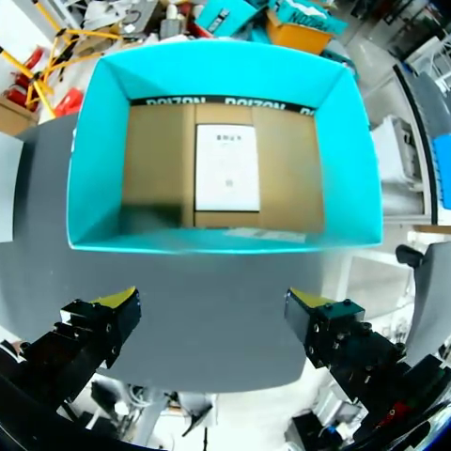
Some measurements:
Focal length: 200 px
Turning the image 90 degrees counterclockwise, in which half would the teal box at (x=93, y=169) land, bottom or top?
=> bottom
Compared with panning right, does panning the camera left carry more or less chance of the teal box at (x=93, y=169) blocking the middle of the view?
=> more
